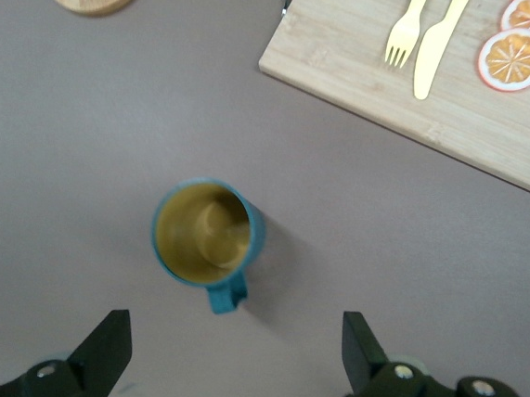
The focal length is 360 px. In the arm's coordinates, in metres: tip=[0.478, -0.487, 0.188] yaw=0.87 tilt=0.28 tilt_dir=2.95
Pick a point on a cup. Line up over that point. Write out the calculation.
Cup: pixel (203, 233)
Where the gripper would land: (277, 287)
Error right in the image ≈ -0.074 m
Error up in the image ≈ 0.055 m
Image right, in the arm's axes = (cos(yaw), sin(yaw)) = (cos(0.87), sin(0.87)) = (0.645, 0.764)
Image up, in the arm's axes = (-sin(yaw), cos(yaw)) = (-0.764, 0.645)
Move = error right * image right + error up * image up = -0.074 * (0.645, 0.764) + 0.055 * (-0.764, 0.645) = (-0.090, -0.021) m
Goal = tip + move = (0.478, -0.487) + (-0.090, -0.021) = (0.388, -0.508) m
Length of the move = sqrt((-0.090)^2 + (-0.021)^2) = 0.092 m
Lined up already (within 0.02 m)? 0.092 >= 0.02, so no
